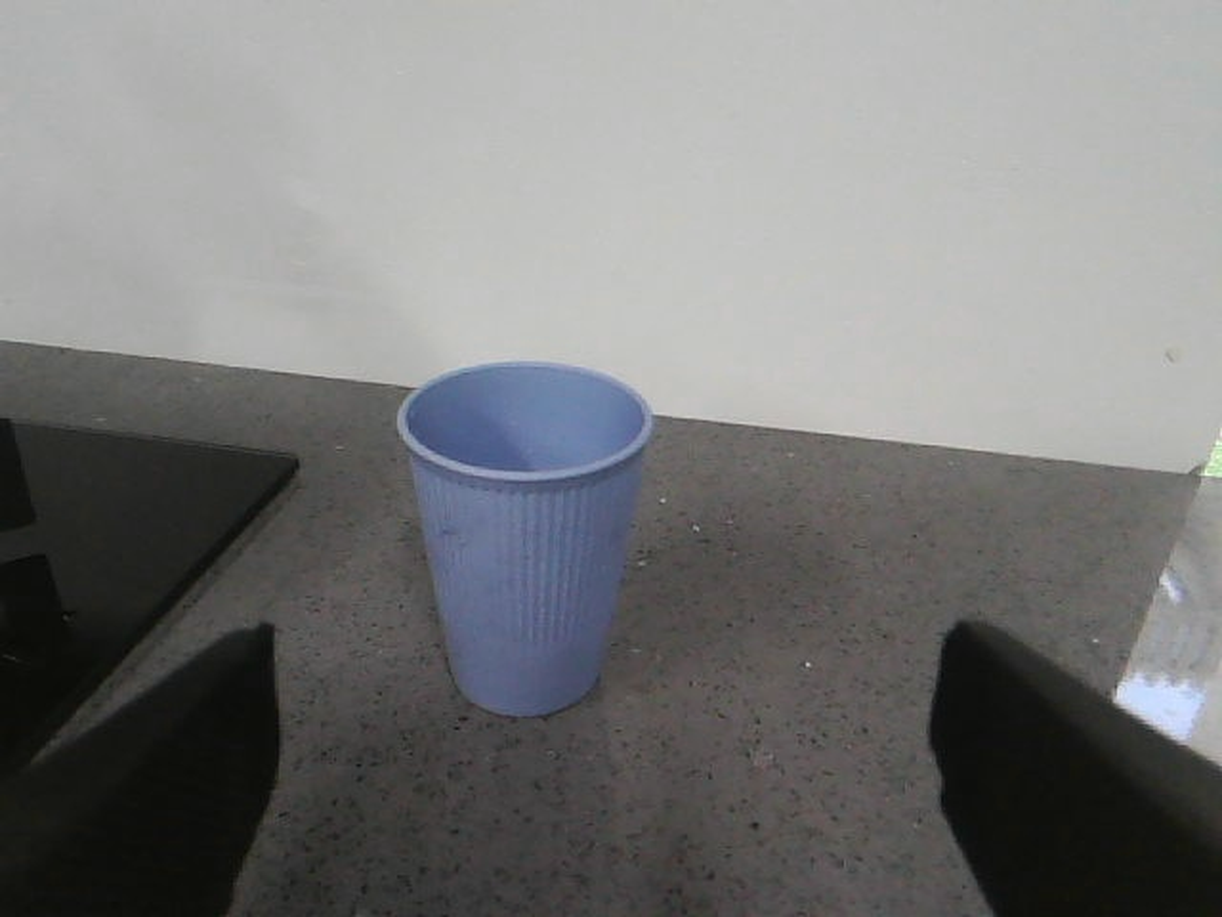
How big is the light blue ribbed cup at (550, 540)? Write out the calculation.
True size ≈ 12.2 cm
Opposite edges: (513, 364), (583, 695)
Apparent size = √((583 - 513)² + (695 - 364)²) = 338 px
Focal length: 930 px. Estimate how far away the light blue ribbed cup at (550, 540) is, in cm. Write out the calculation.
Depth = focal length × true size / apparent size = 930 × 12.2 / 338 = 33.6 cm
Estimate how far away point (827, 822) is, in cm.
30.0
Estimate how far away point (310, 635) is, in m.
0.366
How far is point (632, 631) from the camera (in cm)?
37.6
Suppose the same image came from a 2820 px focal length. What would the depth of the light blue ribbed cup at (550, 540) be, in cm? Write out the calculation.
Depth = focal length × true size / apparent size = 2820 × 12.2 / 338 = 101.8 cm
